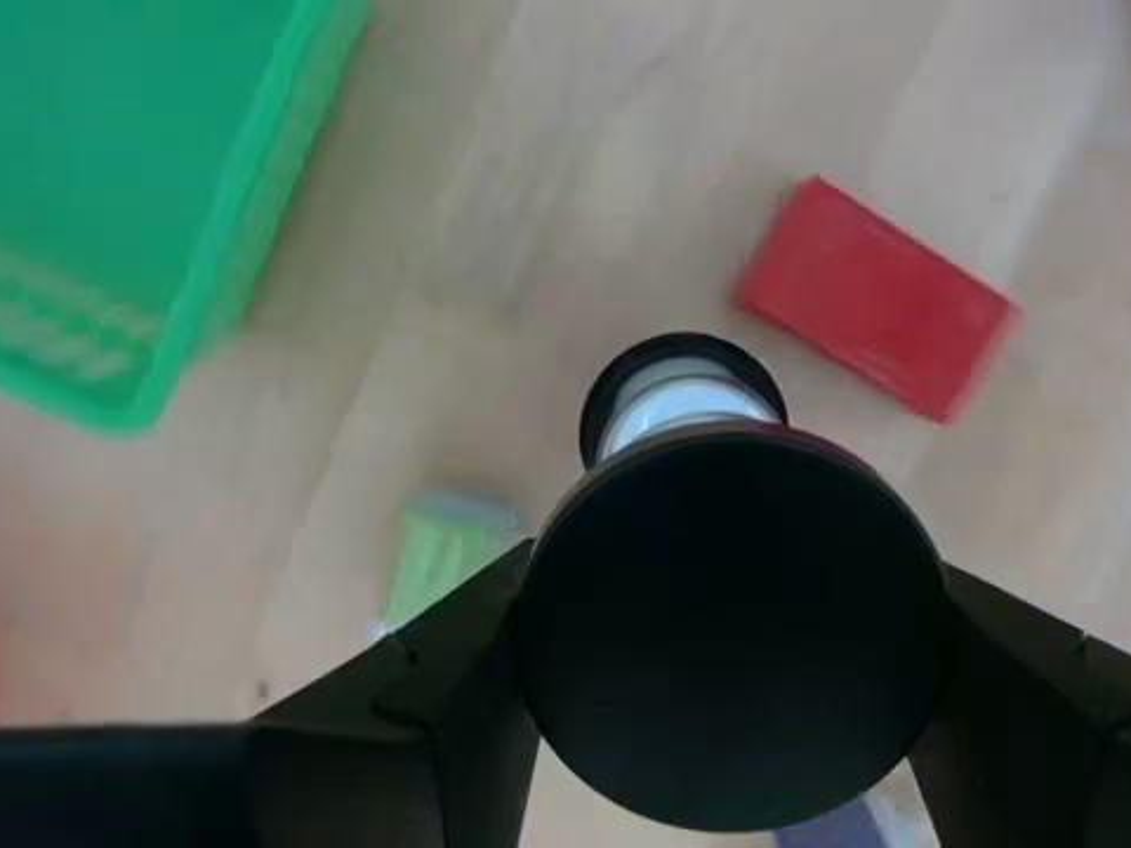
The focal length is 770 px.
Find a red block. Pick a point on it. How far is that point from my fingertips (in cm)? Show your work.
Where the fingertips would meet: pixel (708, 566), depth: about 11.0 cm
Red block: pixel (849, 283), depth: about 17.7 cm
Ahead = object depth - fingertip depth = 17.7 - 11.0 = 6.7 cm
Right of the fingertips: about 3.9 cm
Down from the fingertips: about -5.3 cm
Distance = sqrt(ahead^2 + right^2 + down^2) = sqrt(6.7^2 + 3.9^2 + (-5.3)^2) = 9.4 cm
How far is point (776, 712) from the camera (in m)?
0.09
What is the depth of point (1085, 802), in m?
0.06
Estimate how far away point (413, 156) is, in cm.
18.0
